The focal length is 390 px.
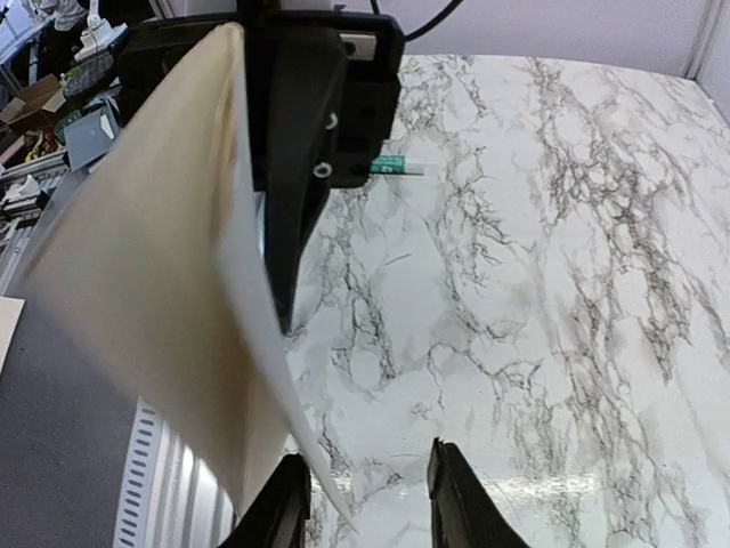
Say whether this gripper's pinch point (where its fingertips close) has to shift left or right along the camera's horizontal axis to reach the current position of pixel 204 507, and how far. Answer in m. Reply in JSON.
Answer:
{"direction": "left", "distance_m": 0.134}

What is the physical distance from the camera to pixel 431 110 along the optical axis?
0.505m

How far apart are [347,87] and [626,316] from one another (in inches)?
13.40

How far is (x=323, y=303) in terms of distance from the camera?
0.374 m

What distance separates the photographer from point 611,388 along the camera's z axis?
287 mm

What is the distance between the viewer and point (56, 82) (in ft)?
6.112

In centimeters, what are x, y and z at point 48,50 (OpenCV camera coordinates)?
(-249.7, -179.3, 216.4)

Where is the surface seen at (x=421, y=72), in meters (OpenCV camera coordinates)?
(0.103, -0.313, 0.561)

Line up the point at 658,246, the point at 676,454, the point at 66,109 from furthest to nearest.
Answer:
1. the point at 66,109
2. the point at 658,246
3. the point at 676,454

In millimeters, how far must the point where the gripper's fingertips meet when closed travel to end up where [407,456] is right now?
222

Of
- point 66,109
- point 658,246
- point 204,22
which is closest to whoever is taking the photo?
point 204,22

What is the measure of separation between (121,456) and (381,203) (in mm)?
385

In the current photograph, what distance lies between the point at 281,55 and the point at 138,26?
0.059 meters

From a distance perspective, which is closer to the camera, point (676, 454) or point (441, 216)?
point (676, 454)

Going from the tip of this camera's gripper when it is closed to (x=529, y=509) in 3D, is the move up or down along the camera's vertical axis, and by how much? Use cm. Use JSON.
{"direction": "down", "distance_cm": 13.5}

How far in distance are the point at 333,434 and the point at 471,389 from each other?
4.76 inches

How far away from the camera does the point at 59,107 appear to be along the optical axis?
5.875 feet

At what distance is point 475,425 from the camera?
29.5cm

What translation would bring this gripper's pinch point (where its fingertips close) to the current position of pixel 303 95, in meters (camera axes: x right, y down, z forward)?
(-0.015, -0.098, 0.002)

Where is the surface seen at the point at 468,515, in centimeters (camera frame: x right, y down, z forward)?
(2.2, 4.7, 6.4)

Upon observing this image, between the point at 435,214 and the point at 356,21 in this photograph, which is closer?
the point at 356,21

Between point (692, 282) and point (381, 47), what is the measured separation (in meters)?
0.417

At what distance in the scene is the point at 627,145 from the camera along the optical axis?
1.408ft

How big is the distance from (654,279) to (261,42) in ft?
1.367

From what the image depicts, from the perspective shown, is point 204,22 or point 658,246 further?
point 658,246

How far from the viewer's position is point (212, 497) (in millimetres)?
291

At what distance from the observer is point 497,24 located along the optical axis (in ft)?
1.842
